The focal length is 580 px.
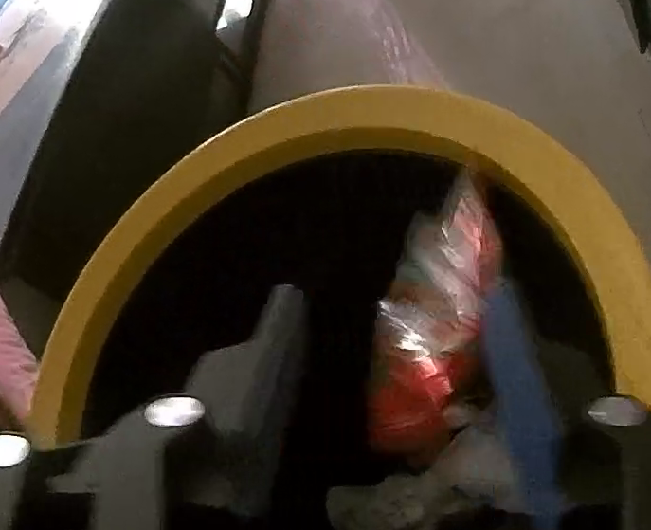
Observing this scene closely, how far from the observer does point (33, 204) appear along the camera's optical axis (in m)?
0.62

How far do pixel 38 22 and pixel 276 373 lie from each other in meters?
1.13

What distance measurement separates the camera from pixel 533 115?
80.6 centimetres

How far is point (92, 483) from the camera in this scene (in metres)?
0.07

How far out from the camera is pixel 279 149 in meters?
0.26

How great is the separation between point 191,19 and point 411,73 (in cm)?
43.0

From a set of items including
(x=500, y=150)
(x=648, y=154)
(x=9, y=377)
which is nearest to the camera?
(x=500, y=150)

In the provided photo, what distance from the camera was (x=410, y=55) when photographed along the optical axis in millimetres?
1006

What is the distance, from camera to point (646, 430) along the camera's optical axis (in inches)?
2.82

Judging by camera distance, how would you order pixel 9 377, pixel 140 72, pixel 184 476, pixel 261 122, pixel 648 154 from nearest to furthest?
pixel 184 476 → pixel 261 122 → pixel 9 377 → pixel 648 154 → pixel 140 72

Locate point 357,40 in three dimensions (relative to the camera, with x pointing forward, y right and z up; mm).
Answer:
(1107, 60, 446)

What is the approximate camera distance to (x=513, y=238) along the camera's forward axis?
0.691ft

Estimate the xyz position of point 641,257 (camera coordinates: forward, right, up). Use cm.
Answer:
(14.2, 8.5, 0.0)

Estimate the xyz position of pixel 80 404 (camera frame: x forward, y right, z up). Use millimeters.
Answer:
(261, -119, -71)

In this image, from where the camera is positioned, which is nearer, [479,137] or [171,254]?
[479,137]

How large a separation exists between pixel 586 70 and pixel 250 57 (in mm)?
733

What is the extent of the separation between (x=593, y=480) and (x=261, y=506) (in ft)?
0.15

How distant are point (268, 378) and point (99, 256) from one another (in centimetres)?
21.6

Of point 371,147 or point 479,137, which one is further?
point 371,147

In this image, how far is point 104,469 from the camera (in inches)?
2.81

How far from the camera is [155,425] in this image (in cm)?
8.0

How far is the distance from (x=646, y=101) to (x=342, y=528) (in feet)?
2.24

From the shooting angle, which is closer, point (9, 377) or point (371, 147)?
point (371, 147)
